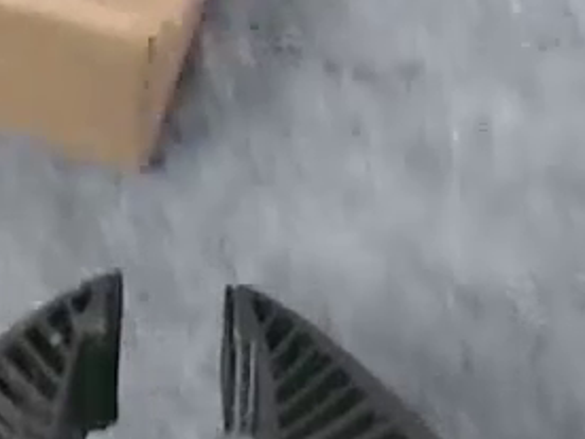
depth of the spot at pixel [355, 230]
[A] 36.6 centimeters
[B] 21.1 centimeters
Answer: B
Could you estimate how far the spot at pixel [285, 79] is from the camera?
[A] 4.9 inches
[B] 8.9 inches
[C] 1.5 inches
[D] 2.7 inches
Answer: B
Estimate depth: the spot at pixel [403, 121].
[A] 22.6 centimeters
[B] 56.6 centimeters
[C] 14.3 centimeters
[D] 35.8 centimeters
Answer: A
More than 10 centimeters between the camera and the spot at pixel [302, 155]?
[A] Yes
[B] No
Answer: A
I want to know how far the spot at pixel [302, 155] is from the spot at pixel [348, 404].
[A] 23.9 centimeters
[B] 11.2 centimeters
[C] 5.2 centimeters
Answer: B
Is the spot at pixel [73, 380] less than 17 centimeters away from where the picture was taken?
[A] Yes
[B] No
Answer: A
